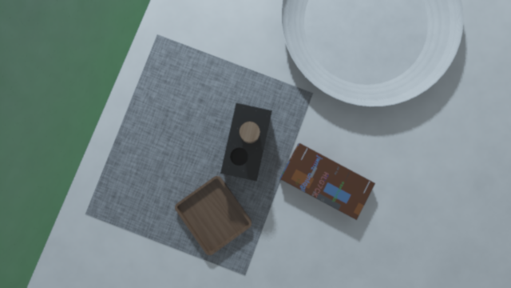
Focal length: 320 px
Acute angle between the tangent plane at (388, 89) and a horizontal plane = 25 degrees
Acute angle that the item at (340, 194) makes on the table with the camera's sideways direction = 28 degrees
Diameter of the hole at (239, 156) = 1.0 in
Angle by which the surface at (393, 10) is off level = 0 degrees
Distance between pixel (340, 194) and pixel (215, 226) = 7.6 in
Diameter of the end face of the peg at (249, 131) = 1.0 in
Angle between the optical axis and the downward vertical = 3 degrees
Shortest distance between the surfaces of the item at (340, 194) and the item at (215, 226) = 2.8 in
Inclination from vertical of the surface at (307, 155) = 90 degrees
